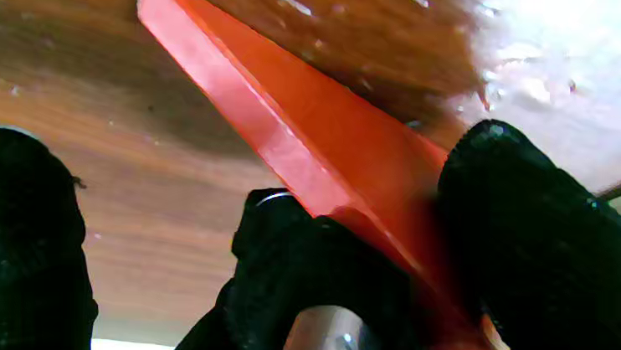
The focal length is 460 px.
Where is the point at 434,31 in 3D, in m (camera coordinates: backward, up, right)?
(-0.093, 0.028, 0.024)

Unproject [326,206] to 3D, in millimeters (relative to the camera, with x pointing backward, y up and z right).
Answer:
(-78, -5, 3)

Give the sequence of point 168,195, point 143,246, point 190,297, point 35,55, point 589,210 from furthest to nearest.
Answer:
point 190,297 → point 143,246 → point 168,195 → point 35,55 → point 589,210

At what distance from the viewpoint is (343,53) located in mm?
98

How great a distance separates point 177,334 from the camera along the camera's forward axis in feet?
1.235

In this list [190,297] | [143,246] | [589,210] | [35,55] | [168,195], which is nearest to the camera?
[589,210]

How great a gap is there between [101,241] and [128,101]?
0.106 meters

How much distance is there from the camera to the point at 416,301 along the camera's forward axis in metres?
0.076

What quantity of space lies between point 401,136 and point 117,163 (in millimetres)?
85

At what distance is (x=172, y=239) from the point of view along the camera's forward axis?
0.192 meters

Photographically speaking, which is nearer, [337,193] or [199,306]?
[337,193]

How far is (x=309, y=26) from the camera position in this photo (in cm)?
9.1

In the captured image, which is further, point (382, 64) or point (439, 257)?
point (382, 64)

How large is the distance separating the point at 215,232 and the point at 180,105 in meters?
0.082

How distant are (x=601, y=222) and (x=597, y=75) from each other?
0.181 feet

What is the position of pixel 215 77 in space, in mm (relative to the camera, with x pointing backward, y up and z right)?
(-80, 17, -17)

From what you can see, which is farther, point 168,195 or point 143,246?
point 143,246

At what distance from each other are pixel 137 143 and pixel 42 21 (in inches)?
1.80

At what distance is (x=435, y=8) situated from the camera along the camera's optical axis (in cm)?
8.8

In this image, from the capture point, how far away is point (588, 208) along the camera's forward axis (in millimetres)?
66

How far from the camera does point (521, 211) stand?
6.9 cm

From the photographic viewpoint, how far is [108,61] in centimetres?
9.8

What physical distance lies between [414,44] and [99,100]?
0.076 meters
